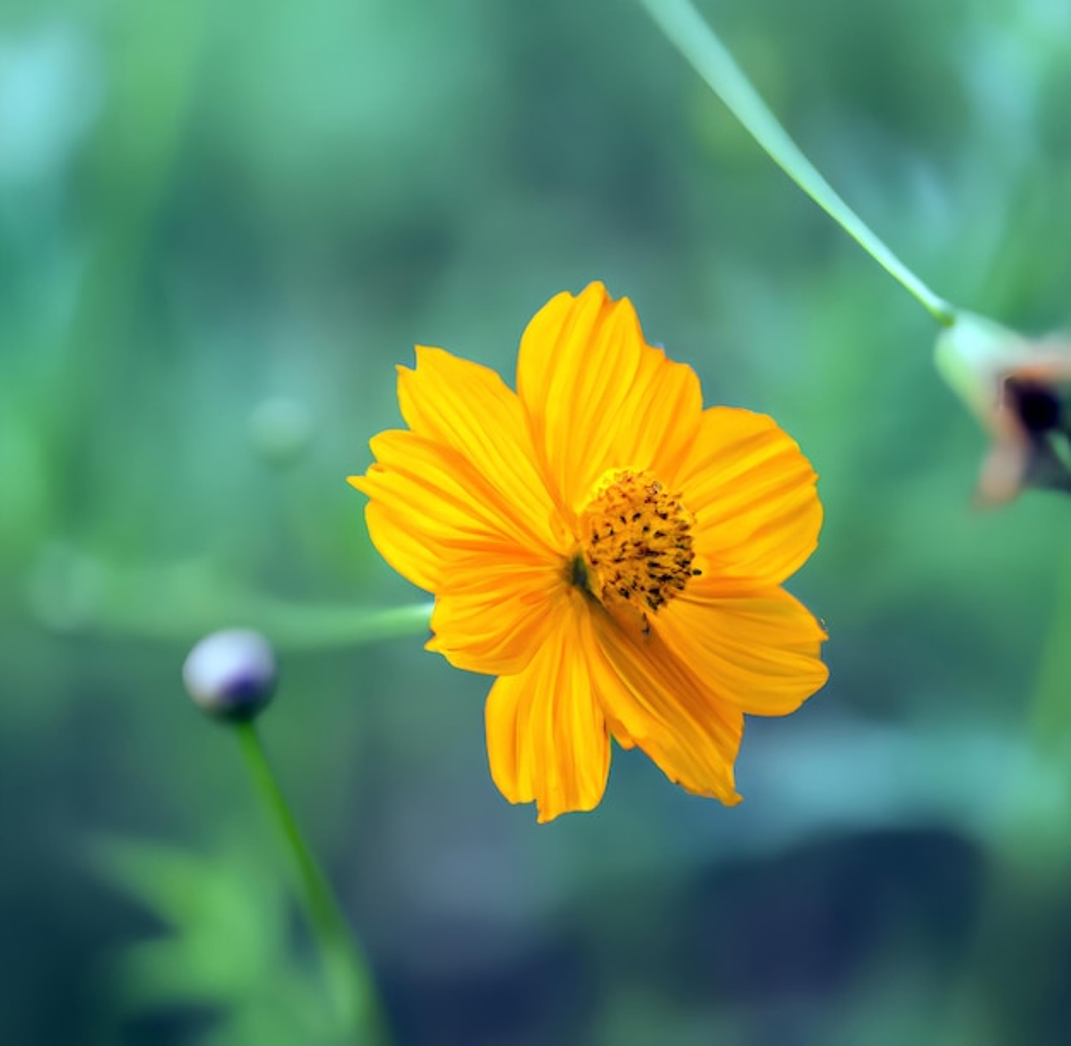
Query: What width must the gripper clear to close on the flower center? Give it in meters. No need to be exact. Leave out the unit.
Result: 0.01
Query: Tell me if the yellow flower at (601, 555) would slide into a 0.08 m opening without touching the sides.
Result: yes
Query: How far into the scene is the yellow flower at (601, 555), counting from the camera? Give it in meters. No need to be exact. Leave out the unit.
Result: 0.20
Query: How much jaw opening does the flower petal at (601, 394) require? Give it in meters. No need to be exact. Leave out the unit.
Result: 0.02
